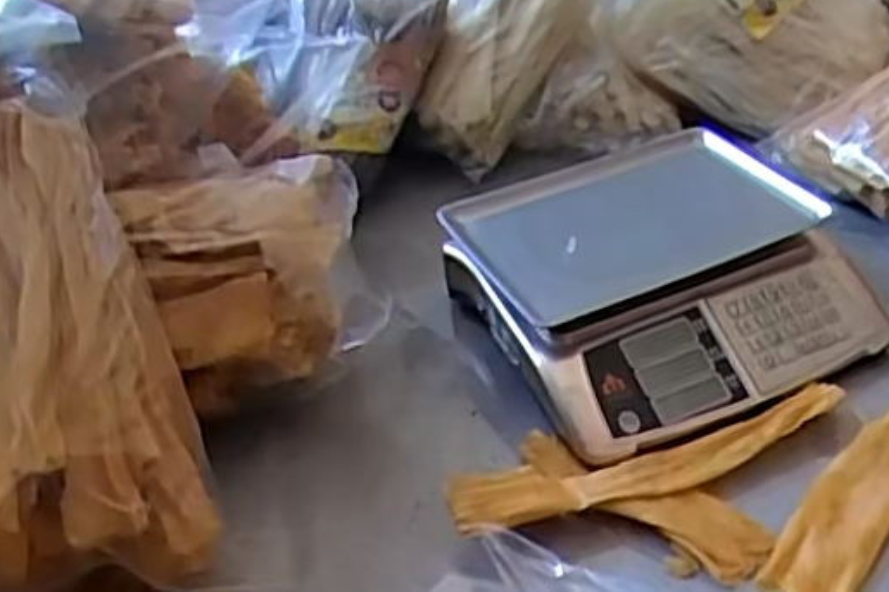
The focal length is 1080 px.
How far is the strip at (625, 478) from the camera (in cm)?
90.3
